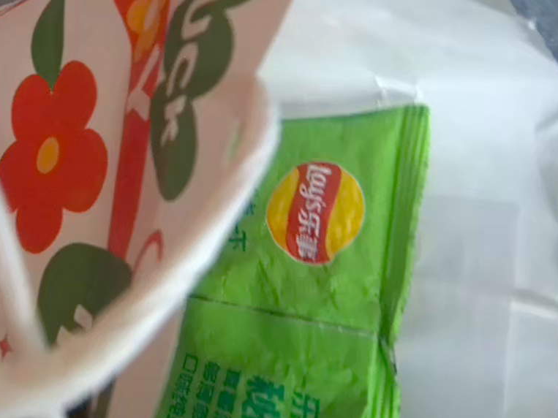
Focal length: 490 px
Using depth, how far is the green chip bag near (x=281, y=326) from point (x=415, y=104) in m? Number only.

0.084

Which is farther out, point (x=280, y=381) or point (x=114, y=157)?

point (x=280, y=381)

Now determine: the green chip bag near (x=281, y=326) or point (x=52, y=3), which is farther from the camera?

green chip bag near (x=281, y=326)

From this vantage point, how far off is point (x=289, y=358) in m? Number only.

0.178

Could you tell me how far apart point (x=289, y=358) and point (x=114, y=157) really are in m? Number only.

0.099

